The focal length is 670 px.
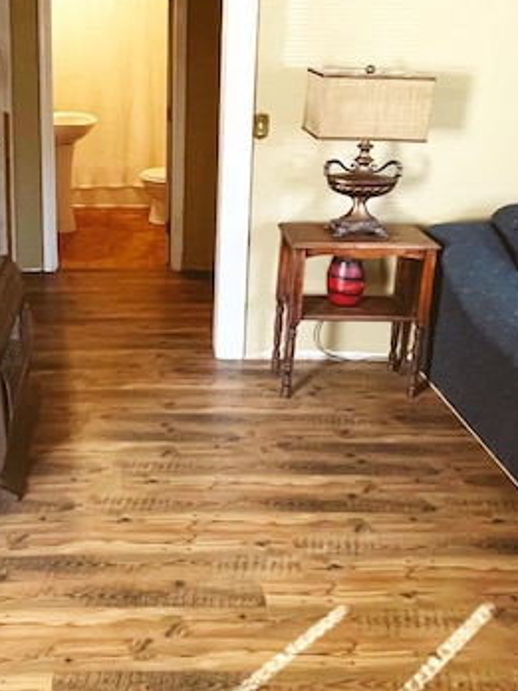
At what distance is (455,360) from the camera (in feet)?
9.92

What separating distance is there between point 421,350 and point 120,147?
11.9 feet

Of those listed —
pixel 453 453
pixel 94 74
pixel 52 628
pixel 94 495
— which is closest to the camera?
pixel 52 628

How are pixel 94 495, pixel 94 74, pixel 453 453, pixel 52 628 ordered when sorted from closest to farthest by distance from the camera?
pixel 52 628 < pixel 94 495 < pixel 453 453 < pixel 94 74

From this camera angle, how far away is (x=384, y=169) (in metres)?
3.09

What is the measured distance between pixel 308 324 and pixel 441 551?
1257 mm

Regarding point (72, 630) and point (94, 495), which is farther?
point (94, 495)

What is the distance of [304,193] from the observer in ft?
10.2

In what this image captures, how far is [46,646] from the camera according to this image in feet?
6.24

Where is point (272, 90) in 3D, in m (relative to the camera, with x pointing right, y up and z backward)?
(0.07, 1.14, -2.86)

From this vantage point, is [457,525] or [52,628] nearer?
[52,628]

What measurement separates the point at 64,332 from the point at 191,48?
74.0 inches

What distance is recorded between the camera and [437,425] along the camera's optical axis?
10.0ft

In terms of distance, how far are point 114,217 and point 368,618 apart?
421cm

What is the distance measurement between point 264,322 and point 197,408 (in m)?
0.60

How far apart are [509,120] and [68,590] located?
8.58 ft

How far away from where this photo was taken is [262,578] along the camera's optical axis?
221 centimetres

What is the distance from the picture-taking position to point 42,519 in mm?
2298

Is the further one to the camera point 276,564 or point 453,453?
point 453,453

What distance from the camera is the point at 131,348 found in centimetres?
339

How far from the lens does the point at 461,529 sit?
8.24 feet

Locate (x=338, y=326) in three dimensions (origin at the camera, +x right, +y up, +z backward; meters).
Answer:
(0.35, 0.14, -3.43)

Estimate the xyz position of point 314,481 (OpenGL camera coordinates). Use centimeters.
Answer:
(16, -43, -264)
